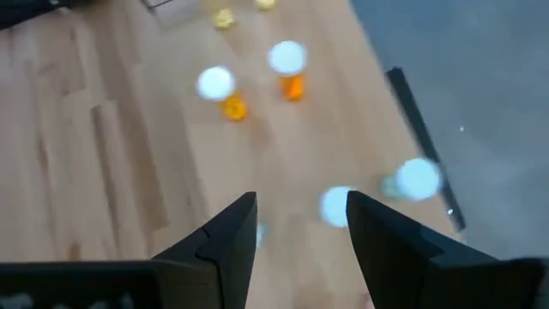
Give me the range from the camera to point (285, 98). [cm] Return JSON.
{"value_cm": 26.3}
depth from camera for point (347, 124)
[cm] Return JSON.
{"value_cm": 25.5}
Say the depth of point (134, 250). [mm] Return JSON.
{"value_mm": 402}
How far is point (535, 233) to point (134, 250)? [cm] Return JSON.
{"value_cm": 142.1}
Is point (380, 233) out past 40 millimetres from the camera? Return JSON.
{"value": true}
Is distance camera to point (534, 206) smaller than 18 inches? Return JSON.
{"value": false}
